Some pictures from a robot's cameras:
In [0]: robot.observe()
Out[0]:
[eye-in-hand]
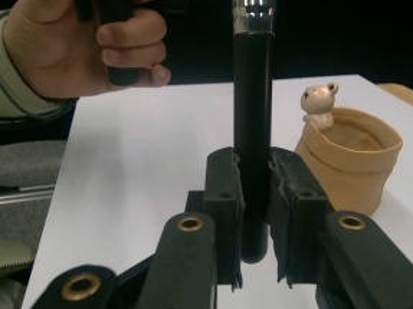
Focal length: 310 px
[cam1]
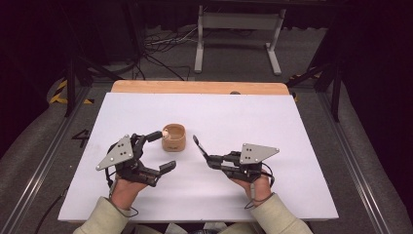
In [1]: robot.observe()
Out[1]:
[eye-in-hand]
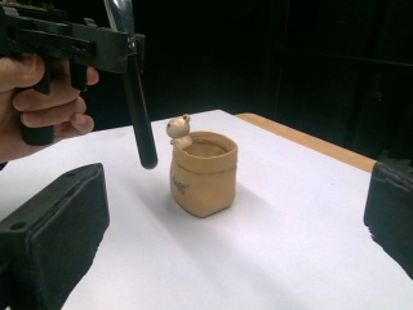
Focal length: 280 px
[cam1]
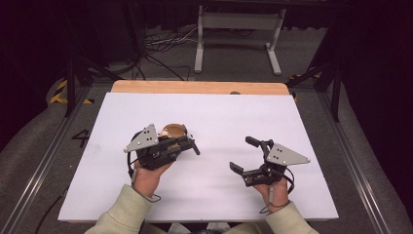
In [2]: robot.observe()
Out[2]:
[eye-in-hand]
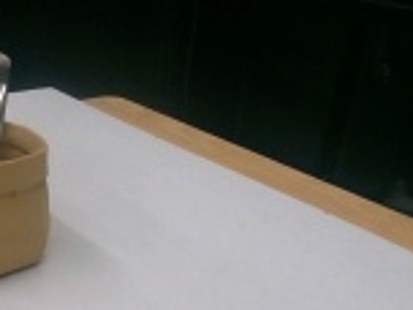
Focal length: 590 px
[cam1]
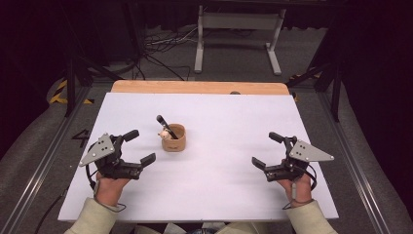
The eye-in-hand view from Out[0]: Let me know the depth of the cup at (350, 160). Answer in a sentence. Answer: I'd say 221 millimeters.
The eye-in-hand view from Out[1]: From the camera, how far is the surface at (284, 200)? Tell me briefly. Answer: Looks like 357 millimeters.
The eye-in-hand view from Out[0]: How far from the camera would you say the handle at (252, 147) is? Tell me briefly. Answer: Roughly 85 millimeters from the viewpoint.
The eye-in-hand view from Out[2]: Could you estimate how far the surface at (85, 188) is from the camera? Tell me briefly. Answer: Somewhere near 475 millimeters.
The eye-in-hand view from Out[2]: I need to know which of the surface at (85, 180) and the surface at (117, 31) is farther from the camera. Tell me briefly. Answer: Looks like the surface at (117, 31).
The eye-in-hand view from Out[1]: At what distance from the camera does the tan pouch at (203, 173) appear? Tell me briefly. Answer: 296 millimeters or so.
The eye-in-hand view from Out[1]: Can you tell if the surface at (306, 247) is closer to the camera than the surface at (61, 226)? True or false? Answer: False
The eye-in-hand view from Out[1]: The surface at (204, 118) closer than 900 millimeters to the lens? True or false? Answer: True
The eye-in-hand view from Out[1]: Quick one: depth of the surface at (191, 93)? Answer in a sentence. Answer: I'd say 1275 millimeters.
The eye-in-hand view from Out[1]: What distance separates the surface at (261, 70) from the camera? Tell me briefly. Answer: About 1464 millimeters.
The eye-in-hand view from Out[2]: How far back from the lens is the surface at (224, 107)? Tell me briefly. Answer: Maybe 1674 millimeters.
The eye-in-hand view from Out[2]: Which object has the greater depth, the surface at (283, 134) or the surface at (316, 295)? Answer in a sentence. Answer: The more distant is the surface at (283, 134).
